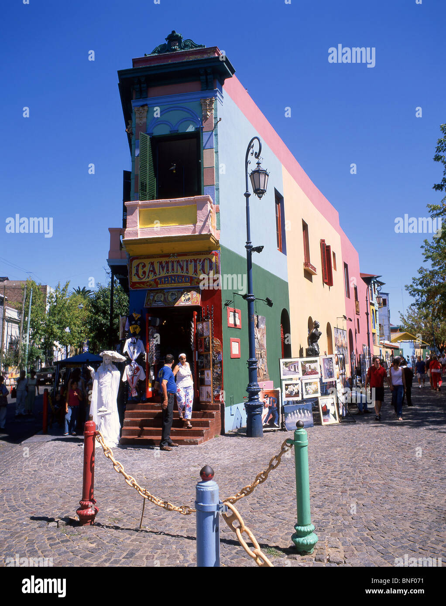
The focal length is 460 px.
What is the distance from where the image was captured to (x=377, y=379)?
13.0 metres

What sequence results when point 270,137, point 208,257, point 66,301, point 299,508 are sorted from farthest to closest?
1. point 66,301
2. point 270,137
3. point 208,257
4. point 299,508

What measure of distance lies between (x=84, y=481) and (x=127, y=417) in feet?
19.3

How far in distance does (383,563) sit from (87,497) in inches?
120

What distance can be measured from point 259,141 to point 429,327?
40.8 metres

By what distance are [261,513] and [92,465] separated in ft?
6.41

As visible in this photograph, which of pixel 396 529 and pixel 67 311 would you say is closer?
pixel 396 529

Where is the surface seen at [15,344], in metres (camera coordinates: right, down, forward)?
(-22.23, 4.42, 49.34)

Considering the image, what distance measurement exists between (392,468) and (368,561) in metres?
3.52

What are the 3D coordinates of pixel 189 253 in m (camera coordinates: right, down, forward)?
(-0.84, -1.22, 11.48)

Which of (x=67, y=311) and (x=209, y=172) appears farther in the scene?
(x=67, y=311)

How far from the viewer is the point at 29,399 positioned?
741 inches

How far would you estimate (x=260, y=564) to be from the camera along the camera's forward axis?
351 cm

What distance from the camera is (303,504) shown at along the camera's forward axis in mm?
4051

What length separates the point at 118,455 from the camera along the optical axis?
8836 millimetres

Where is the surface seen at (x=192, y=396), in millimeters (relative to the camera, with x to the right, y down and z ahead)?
(-686, 2128, 10422)

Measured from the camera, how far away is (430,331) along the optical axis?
1811 inches

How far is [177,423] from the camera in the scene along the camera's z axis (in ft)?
34.7

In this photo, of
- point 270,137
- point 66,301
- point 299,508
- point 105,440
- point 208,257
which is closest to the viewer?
point 299,508

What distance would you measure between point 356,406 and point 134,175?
35.9ft

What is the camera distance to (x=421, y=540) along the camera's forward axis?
13.8 feet

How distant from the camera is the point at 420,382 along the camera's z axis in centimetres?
2583

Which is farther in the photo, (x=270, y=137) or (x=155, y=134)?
(x=270, y=137)
